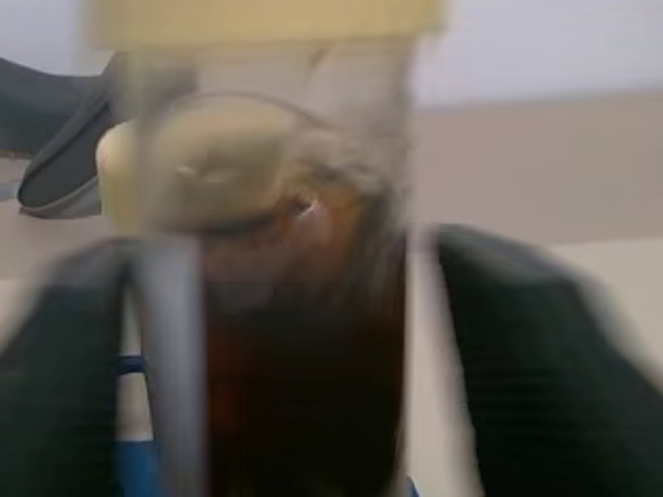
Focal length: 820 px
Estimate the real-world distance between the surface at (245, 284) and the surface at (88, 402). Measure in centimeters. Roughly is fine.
That's roughly 2 cm.
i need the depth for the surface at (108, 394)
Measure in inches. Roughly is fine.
3 in, roughly.
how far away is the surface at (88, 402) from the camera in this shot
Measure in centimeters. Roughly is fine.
It's roughly 7 cm from the lens.
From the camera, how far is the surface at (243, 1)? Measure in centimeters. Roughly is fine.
Around 7 cm.
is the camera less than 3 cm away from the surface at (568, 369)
no
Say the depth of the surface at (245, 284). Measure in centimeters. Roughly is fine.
Somewhere near 8 cm.
